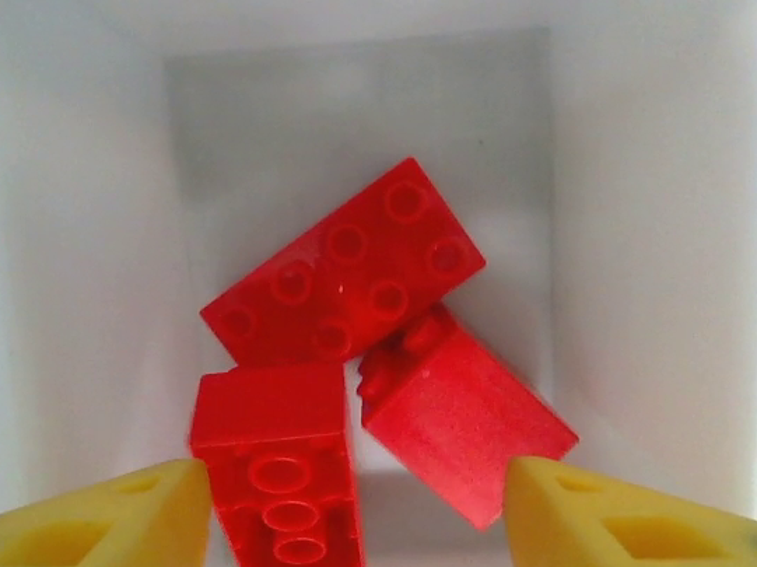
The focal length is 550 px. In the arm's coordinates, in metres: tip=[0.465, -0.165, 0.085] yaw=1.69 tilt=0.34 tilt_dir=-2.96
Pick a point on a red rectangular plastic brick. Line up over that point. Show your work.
Red rectangular plastic brick: at (270, 458)
Where the gripper would land: (357, 425)
Gap right in the picture: about -0.015 m
Gap up in the picture: about 0.004 m
Picture right, in the arm's axes = (cos(yaw), sin(yaw)) = (cos(1.69), sin(1.69)) = (-0.119, 0.993)
Picture up, in the arm's axes = (-sin(yaw), cos(yaw)) = (-0.993, -0.119)
Move = gap right * picture right + gap up * picture up = -0.015 * (-0.119, 0.993) + 0.004 * (-0.993, -0.119) = (-0.002, -0.015) m
Goal = tip + move = (0.465, -0.165) + (-0.002, -0.015) = (0.463, -0.180) m
Distance to move = sqrt((-0.002)^2 + (-0.015)^2) = 0.015 m
Lined up to begin with (within 0.02 m)? 0.015 < 0.02, so yes
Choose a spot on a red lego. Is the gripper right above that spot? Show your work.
Red lego: at (391, 251)
Where the gripper would land: (357, 425)
Gap right in the picture: about 0.008 m
Gap up in the picture: about 0.039 m
Picture right, in the arm's axes = (cos(yaw), sin(yaw)) = (cos(1.69), sin(1.69)) = (-0.119, 0.993)
Picture up, in the arm's axes = (-sin(yaw), cos(yaw)) = (-0.993, -0.119)
Move = gap right * picture right + gap up * picture up = 0.008 * (-0.119, 0.993) + 0.039 * (-0.993, -0.119) = (-0.040, 0.003) m
Goal = tip + move = (0.465, -0.165) + (-0.040, 0.003) = (0.425, -0.162) m
Distance to move = sqrt((-0.040)^2 + 0.003^2) = 0.040 m
Lined up (within 0.02 m)? 0.040 >= 0.02, so no
